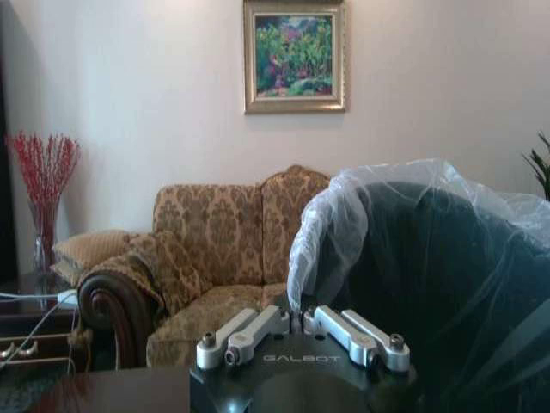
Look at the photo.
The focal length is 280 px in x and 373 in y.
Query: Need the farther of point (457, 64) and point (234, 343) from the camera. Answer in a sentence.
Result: Point (457, 64) is more distant.
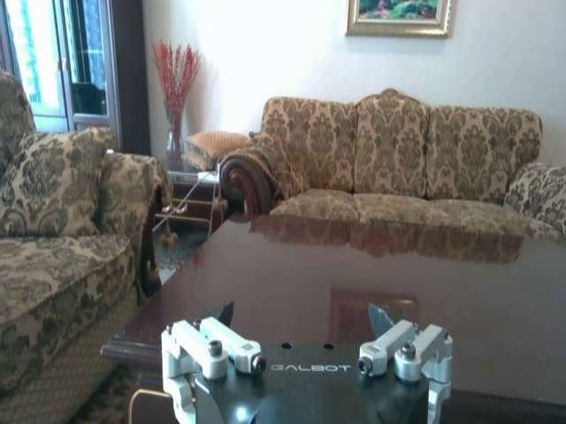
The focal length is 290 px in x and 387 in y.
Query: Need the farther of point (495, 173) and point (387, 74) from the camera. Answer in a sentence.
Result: Point (387, 74) is more distant.
